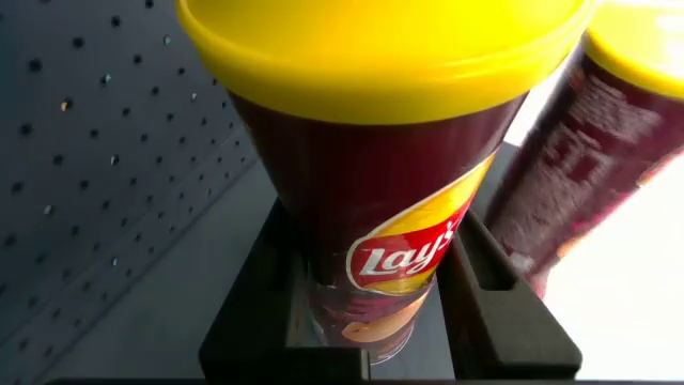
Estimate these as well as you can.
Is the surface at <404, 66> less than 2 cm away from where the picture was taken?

No

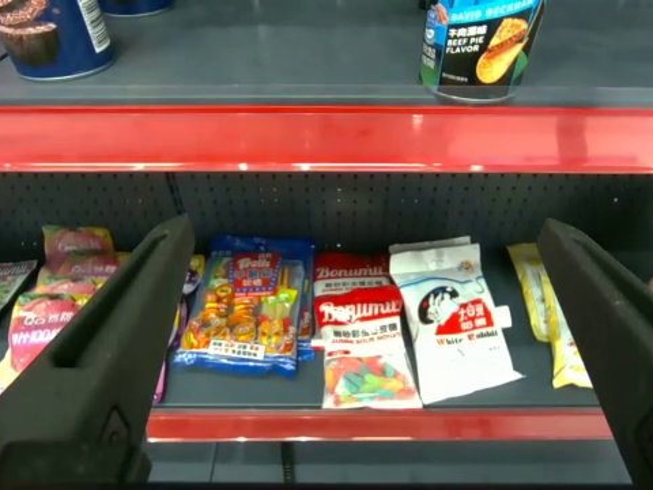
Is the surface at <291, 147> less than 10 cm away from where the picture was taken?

No

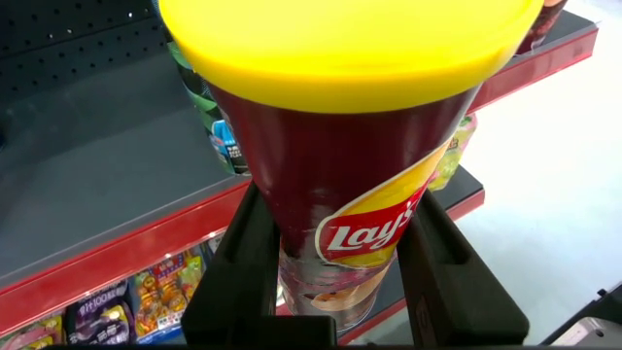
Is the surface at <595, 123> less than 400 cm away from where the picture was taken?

Yes

